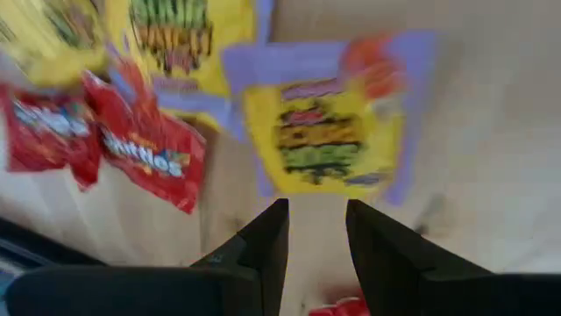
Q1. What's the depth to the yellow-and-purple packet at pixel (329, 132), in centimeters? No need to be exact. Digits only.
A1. 13

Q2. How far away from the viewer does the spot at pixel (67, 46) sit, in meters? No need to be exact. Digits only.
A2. 0.16

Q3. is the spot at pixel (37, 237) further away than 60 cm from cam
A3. No.

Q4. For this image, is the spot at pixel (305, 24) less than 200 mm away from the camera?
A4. Yes.

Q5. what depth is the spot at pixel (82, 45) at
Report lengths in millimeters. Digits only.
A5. 153

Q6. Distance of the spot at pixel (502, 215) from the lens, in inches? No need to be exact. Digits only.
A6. 5

